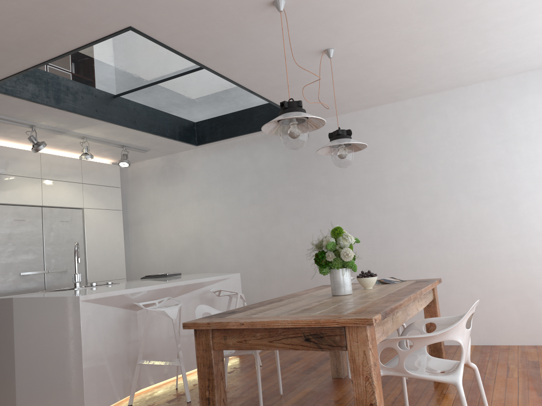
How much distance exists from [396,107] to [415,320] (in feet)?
7.23

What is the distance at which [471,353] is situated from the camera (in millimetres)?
4139

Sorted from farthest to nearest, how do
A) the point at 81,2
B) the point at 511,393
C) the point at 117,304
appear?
the point at 117,304 → the point at 511,393 → the point at 81,2

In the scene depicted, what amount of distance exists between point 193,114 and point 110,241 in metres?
1.97

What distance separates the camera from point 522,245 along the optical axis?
170 inches

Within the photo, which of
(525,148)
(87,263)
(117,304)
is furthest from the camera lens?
(87,263)

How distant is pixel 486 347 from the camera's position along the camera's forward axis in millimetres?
4325

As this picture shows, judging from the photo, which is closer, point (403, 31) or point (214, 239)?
point (403, 31)

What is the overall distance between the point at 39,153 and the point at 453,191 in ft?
14.8

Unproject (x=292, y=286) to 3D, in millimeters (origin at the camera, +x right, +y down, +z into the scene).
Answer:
(245, 955, 5375)

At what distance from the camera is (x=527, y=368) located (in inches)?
139

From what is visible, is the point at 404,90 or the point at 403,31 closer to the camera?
the point at 403,31

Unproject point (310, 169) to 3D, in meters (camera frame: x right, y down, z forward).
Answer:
(0.45, -0.38, 5.35)

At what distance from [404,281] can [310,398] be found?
111 cm

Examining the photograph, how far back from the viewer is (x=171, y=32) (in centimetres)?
302

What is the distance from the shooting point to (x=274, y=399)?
3.36 m

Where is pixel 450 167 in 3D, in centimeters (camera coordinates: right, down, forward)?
(178, -35, 465)

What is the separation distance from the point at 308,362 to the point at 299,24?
2.98m

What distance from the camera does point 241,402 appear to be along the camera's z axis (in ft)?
11.1

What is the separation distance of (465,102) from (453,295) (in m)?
1.90

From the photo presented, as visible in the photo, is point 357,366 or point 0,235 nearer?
point 357,366

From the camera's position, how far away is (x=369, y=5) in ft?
9.56

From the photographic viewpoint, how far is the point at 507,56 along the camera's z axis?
3.97 metres
